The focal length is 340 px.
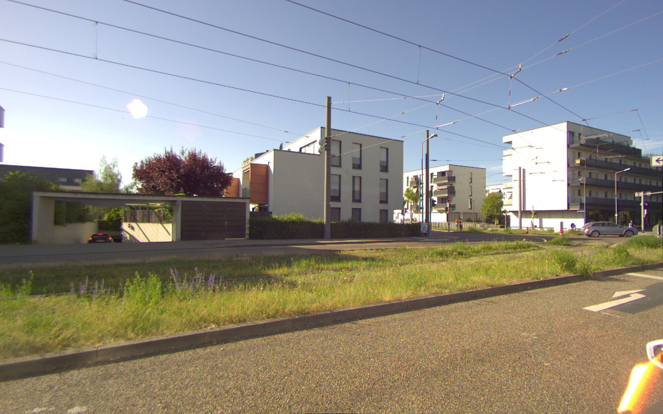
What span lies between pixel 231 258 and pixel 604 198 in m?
68.9

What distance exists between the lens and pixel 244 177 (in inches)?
1169

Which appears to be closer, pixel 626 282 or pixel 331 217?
pixel 626 282

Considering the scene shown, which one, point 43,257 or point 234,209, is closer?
point 43,257

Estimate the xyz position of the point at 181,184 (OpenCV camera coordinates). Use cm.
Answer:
(-1163, -184, 2589)

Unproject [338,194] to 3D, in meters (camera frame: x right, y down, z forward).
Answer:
(0.38, -1.32, 30.17)

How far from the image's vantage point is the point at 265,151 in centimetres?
2825

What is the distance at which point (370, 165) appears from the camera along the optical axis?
105 ft

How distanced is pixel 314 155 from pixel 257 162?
485 cm

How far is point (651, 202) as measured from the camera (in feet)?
209

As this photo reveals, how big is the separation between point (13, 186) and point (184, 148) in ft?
35.0

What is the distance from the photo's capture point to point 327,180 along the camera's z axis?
24533 millimetres

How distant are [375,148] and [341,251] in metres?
20.3

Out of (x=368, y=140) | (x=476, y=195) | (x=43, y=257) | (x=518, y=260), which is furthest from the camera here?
(x=476, y=195)

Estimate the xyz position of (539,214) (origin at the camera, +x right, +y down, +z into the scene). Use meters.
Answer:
(35.09, 0.82, 57.96)

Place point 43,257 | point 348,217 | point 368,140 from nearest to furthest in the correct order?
point 43,257 < point 348,217 < point 368,140

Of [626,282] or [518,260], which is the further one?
[518,260]

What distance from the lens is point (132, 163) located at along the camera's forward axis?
31394 mm

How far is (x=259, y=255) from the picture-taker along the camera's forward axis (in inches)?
494

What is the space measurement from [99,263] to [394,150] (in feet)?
91.2

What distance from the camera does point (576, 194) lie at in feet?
178

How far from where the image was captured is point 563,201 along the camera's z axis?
2081 inches

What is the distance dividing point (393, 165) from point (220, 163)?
53.1 ft
